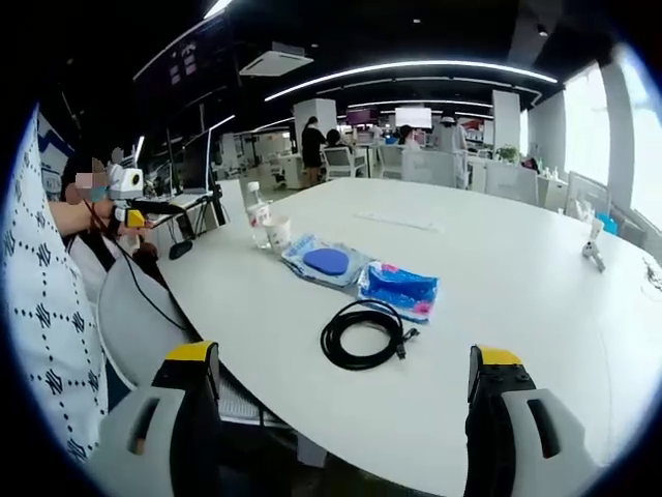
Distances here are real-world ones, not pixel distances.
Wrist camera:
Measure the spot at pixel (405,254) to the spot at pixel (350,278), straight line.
16.2 centimeters.
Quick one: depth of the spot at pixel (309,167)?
374.3 centimeters.
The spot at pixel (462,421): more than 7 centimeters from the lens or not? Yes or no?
Yes.
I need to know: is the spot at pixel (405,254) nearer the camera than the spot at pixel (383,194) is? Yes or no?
Yes.
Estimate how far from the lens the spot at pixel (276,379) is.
24.2 centimeters.
